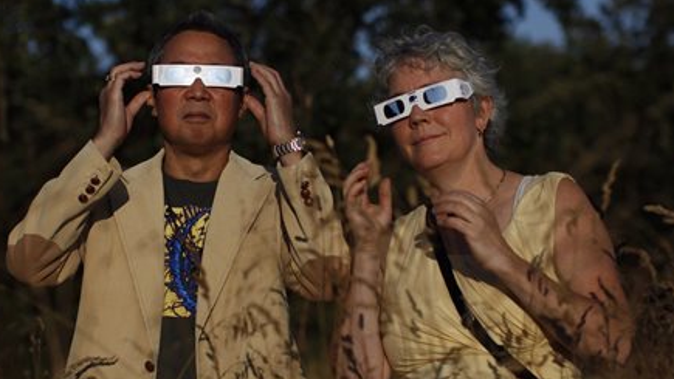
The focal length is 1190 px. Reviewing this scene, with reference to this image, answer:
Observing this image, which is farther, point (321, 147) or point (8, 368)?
point (8, 368)

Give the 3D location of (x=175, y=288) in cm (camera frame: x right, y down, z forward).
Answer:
(-44, 27, 327)

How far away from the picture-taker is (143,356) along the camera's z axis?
124 inches

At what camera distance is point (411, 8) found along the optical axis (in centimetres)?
1170

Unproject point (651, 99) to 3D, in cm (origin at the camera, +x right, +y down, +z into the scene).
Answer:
(590, -169, 2257)

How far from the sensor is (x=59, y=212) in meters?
3.19

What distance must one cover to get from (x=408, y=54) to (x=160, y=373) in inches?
43.3

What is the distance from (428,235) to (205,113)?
727mm

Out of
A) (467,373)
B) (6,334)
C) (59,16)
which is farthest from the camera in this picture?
(59,16)

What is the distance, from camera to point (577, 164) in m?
3.62

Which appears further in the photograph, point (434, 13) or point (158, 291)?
point (434, 13)

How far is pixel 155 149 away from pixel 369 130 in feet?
6.17

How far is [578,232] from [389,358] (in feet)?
1.92

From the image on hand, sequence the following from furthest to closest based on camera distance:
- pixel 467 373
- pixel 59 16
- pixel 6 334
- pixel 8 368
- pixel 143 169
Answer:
pixel 59 16 → pixel 6 334 → pixel 8 368 → pixel 143 169 → pixel 467 373

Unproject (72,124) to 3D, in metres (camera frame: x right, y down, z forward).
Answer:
(-2.08, -0.51, 9.30)

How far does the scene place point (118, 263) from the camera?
3.29 metres

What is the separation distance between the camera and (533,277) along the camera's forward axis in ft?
9.09

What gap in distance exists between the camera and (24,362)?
23.0 ft

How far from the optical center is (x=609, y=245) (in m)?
2.94

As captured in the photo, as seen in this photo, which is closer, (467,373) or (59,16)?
(467,373)

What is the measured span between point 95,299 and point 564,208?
4.20ft

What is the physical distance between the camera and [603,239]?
9.63 ft

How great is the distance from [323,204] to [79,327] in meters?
0.74
